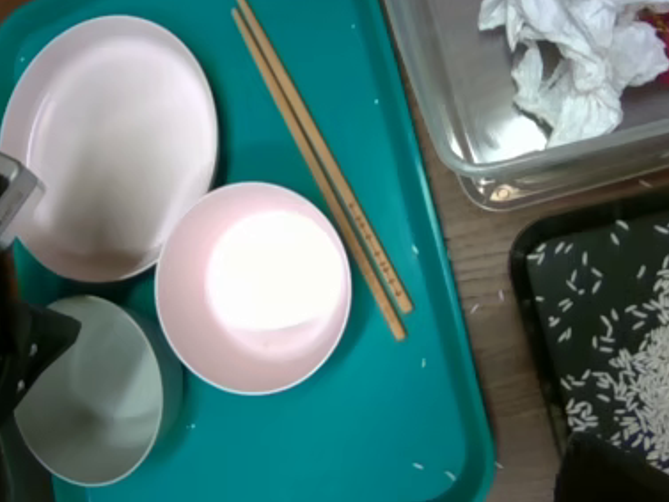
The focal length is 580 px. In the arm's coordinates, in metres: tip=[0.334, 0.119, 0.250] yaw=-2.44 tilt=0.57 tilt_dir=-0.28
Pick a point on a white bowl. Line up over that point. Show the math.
White bowl: at (109, 128)
Spot straight below the gripper: (428, 326)
Error right in the image ≈ -0.226 m
Error up in the image ≈ 0.134 m
Image right, in the arm's axes = (cos(yaw), sin(yaw)) = (cos(-2.44), sin(-2.44)) = (-0.764, -0.645)
Image up, in the arm's axes = (-sin(yaw), cos(yaw)) = (0.645, -0.764)
Move = error right * image right + error up * image up = -0.226 * (-0.764, -0.645) + 0.134 * (0.645, -0.764) = (0.259, 0.043) m
New position = tip + move = (0.334, 0.119) + (0.259, 0.043) = (0.593, 0.162) m
Distance to move = sqrt(0.259^2 + 0.043^2) = 0.263 m
Already lined up (within 0.02 m)? 0.263 >= 0.02, so no
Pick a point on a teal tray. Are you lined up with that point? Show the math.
Teal tray: at (357, 451)
Spot straight below the gripper: (428, 326)
Error right in the image ≈ -0.042 m
Error up in the image ≈ -0.077 m
Image right, in the arm's axes = (cos(yaw), sin(yaw)) = (cos(-2.44), sin(-2.44)) = (-0.764, -0.645)
Image up, in the arm's axes = (-sin(yaw), cos(yaw)) = (0.645, -0.764)
Move = error right * image right + error up * image up = -0.042 * (-0.764, -0.645) + (-0.077) * (0.645, -0.764) = (-0.018, 0.086) m
New position = tip + move = (0.334, 0.119) + (-0.018, 0.086) = (0.316, 0.205) m
Distance to move = sqrt((-0.018)^2 + 0.086^2) = 0.088 m
Lined up (within 0.02 m)? 0.088 >= 0.02, so no
